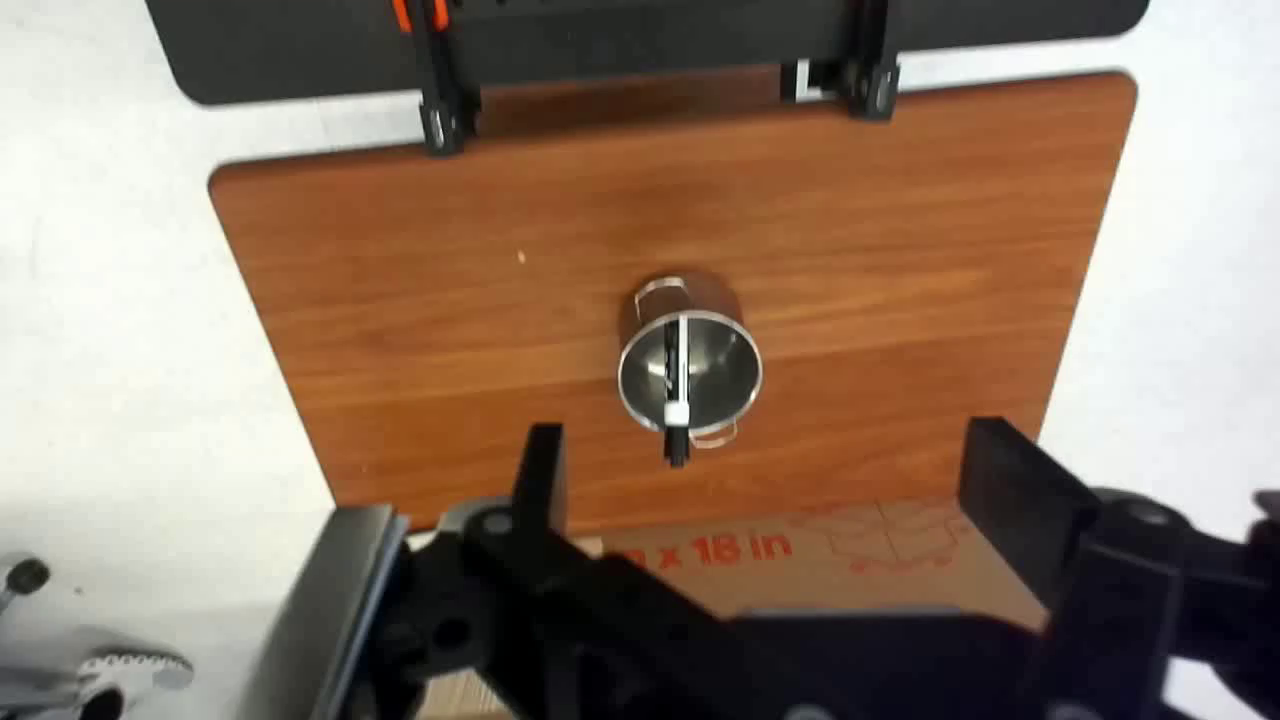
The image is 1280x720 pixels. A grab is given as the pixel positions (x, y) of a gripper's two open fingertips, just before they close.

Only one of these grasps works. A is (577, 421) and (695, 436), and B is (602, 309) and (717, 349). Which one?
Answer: B

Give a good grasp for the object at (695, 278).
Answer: [[619, 404], [702, 325]]

